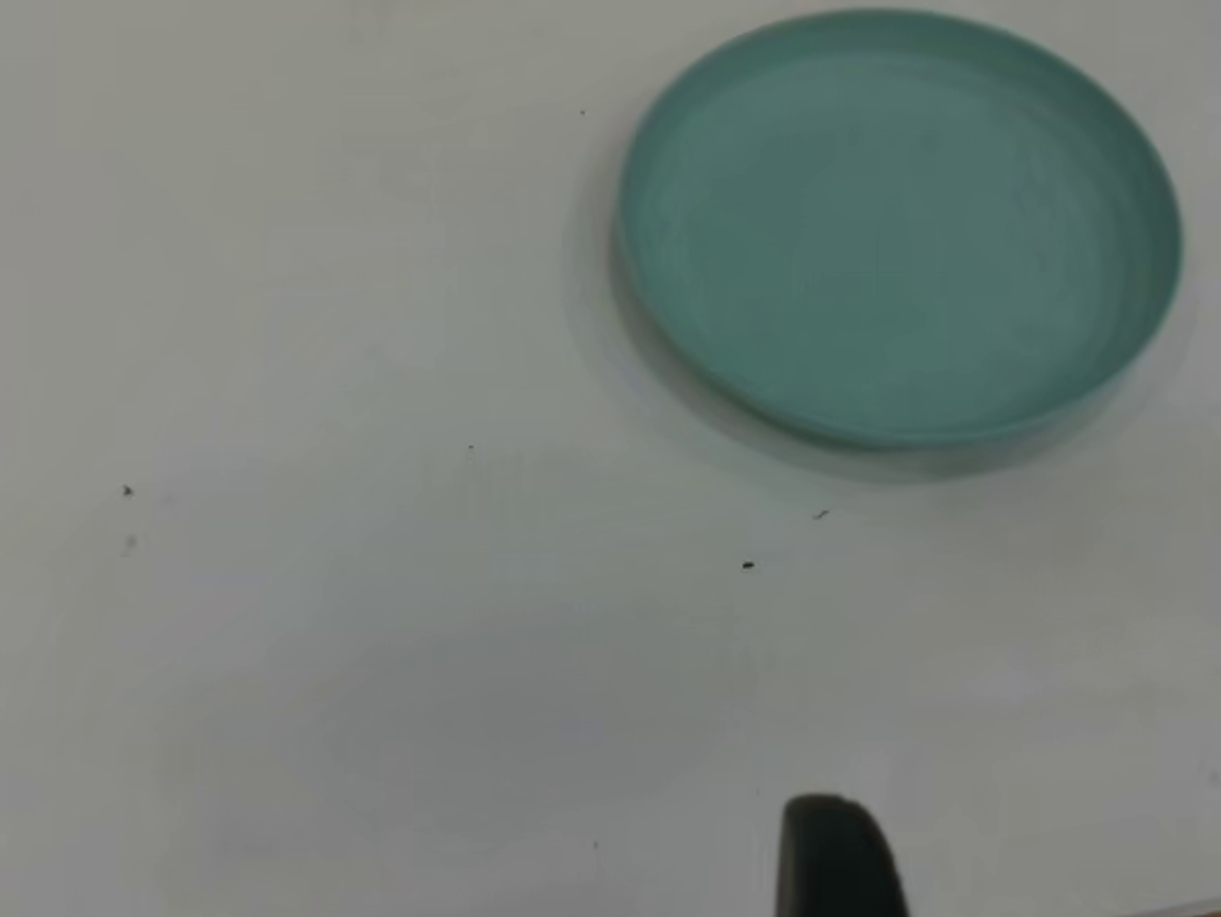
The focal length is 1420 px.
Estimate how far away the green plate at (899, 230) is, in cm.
50.5
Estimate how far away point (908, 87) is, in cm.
55.1
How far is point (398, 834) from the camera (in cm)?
43.1
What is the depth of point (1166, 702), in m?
0.448
